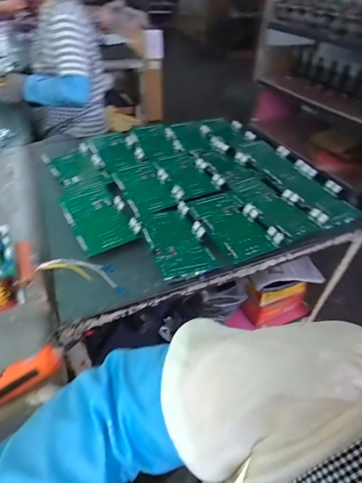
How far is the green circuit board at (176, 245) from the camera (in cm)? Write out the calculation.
Endpoints: (165, 210), (195, 277)
Physical size ≈ 16.3 cm
Size in pixels = √((195 − 165)² + (277 − 210)²) = 73 px
Focal length ≈ 300 px
Depth = focal length × physical size ÷ size in pixels = 300 × 16.3 ÷ 73 = 67.0 cm
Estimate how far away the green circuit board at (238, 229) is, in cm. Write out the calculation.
Endpoints: (188, 202), (277, 248)
Physical size ≈ 24.4 cm
Size in pixels = √((277 − 188)² + (248 − 202)²) = 100 px
Depth = focal length × physical size ÷ size in pixels = 300 × 24.4 ÷ 100 = 73.2 cm
